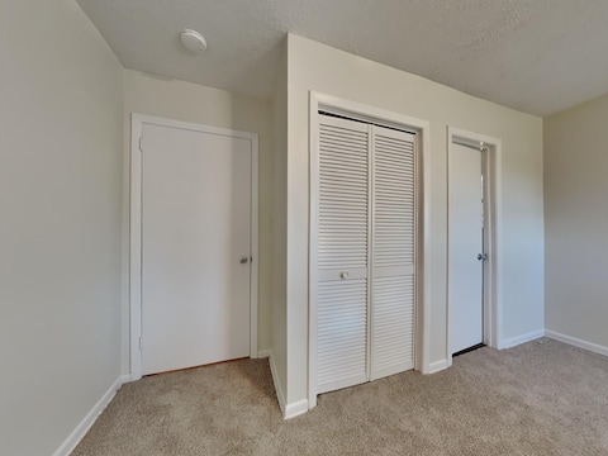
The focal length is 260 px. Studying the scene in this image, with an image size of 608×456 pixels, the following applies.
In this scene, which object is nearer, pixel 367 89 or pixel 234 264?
pixel 367 89

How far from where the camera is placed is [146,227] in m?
1.95

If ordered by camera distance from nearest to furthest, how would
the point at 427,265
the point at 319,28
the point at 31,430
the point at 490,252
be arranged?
1. the point at 31,430
2. the point at 319,28
3. the point at 427,265
4. the point at 490,252

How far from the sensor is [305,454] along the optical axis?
4.05 feet

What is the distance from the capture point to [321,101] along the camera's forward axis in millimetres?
1583

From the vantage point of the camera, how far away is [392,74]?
71.2 inches

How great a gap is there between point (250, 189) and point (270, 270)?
0.72 meters

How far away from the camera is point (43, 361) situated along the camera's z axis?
47.6 inches

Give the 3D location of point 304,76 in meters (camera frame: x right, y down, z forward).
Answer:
(0.02, -0.92, 1.56)

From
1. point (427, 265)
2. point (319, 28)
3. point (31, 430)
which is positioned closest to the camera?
point (31, 430)

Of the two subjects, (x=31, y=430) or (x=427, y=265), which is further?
(x=427, y=265)

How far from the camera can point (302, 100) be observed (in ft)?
5.06

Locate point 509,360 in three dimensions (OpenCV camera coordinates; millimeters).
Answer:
(1722, 1096, 2021)

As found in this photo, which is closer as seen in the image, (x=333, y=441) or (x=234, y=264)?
(x=333, y=441)

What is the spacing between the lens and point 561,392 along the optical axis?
63.1 inches

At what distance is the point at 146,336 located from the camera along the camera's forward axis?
1964 millimetres

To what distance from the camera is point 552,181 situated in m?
2.42

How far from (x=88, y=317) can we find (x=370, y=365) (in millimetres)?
1763

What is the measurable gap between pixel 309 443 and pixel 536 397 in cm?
150

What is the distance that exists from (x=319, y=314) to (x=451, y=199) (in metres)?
1.44

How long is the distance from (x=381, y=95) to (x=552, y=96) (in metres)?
1.69

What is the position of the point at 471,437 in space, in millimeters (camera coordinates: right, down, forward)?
(882, 1090, 1280)

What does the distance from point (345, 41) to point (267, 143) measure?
3.21 feet
